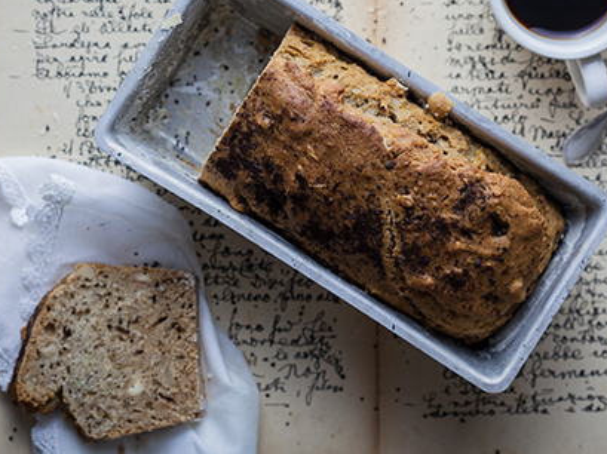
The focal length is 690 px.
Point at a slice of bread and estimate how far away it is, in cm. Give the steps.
Pixel: (113, 350)
Endpoints: (9, 387), (198, 322)
Apparent size = sqrt((198 - 9)**2 + (387 - 322)**2) = 200 px
Physical size ~ 10.6 cm
Depth = focal length * physical size / apparent size = 690 * 10.6 / 200 = 36.6 cm
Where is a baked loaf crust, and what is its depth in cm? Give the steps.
Pixel: (385, 190)
Endpoints: (245, 101), (533, 285)
Apparent size = sqrt((533 - 245)**2 + (285 - 101)**2) = 342 px
Physical size ~ 15.7 cm
Depth = focal length * physical size / apparent size = 690 * 15.7 / 342 = 31.7 cm
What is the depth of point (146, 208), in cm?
37.5
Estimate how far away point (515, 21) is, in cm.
35.8
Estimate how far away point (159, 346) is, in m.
0.370
